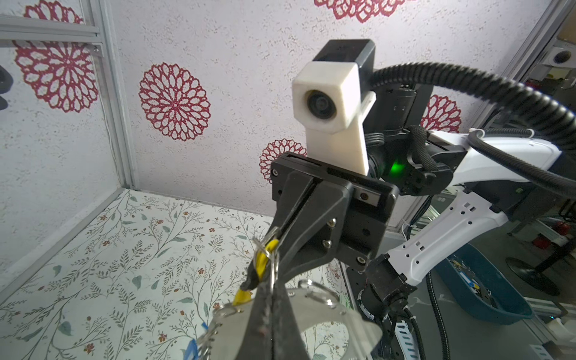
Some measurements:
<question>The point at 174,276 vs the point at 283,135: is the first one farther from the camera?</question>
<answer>no</answer>
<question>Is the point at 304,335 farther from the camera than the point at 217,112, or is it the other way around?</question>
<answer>the point at 217,112</answer>
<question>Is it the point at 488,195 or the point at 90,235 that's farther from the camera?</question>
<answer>the point at 90,235</answer>
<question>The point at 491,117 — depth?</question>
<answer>54.3 cm</answer>
